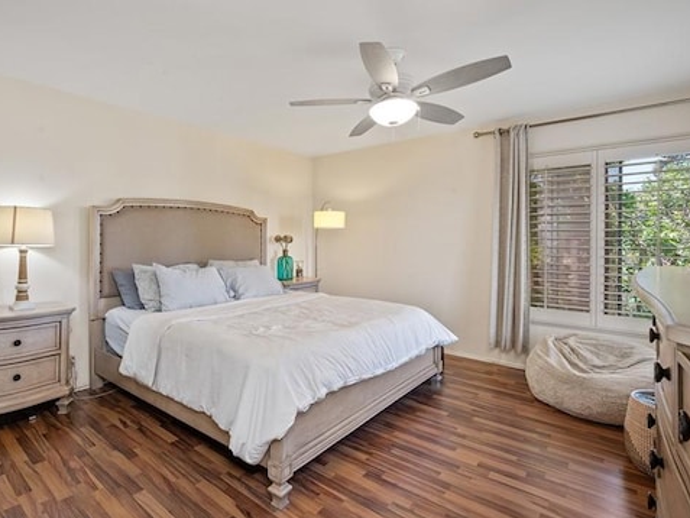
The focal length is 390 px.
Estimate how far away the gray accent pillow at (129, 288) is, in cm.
341.2
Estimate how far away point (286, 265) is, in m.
5.02
